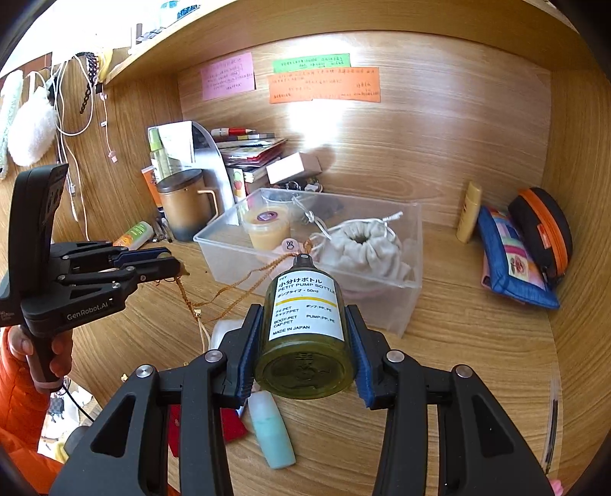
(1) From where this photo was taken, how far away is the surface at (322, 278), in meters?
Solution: Approx. 0.110 meters
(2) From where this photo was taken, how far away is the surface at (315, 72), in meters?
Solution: Approx. 0.326 meters
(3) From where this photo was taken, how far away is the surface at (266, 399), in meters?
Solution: Approx. 0.166 meters
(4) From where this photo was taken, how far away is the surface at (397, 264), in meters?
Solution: Approx. 0.191 meters
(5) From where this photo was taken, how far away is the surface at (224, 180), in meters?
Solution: Approx. 0.384 meters
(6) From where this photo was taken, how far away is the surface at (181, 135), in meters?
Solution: Approx. 0.305 meters
